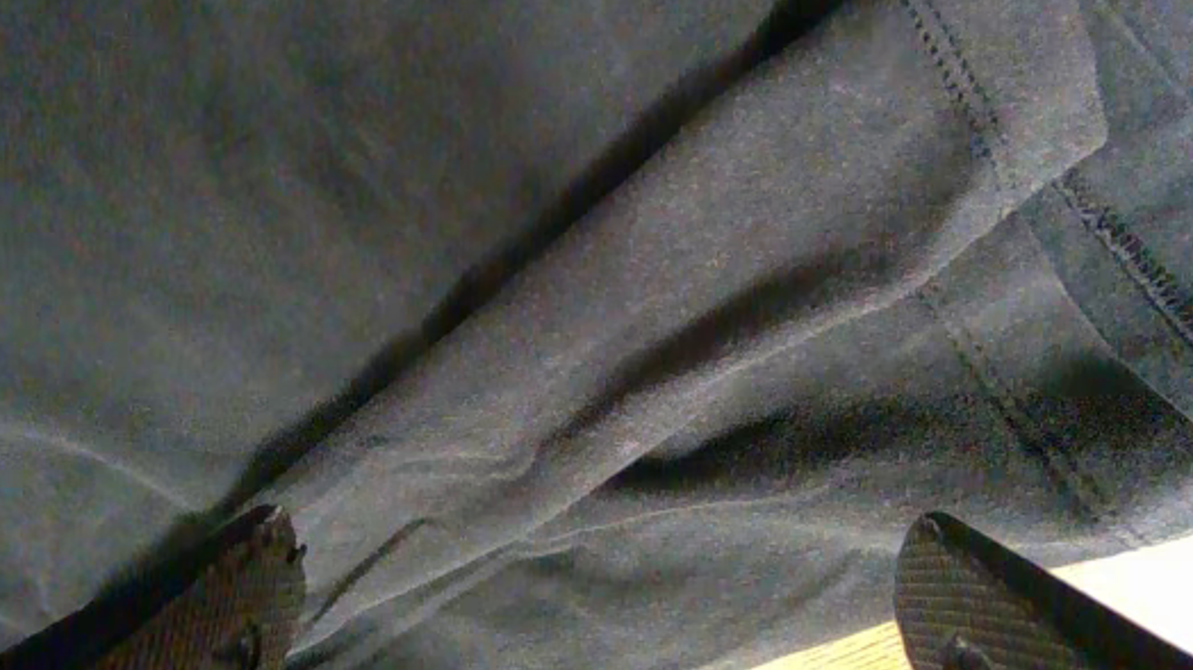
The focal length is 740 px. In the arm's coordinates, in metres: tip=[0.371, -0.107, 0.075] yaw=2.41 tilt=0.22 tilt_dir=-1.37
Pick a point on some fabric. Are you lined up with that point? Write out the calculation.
Fabric: at (613, 229)
Spot straight below the gripper: (661, 336)
Offset right in the picture ≈ -0.011 m
Offset up in the picture ≈ 0.024 m
Picture right, in the arm's axes = (cos(yaw), sin(yaw)) = (cos(2.41), sin(2.41)) = (-0.744, 0.668)
Picture up, in the arm's axes = (-sin(yaw), cos(yaw)) = (-0.668, -0.744)
Move = offset right × picture right + offset up × picture up = -0.011 × (-0.744, 0.668) + 0.024 × (-0.668, -0.744) = (-0.008, -0.025) m
New position = tip + move = (0.371, -0.107) + (-0.008, -0.025) = (0.363, -0.132) m
Distance to move = √((-0.008)² + (-0.025)²) = 0.026 m
Lined up (within 0.02 m)? 0.026 ≥ 0.02, so no
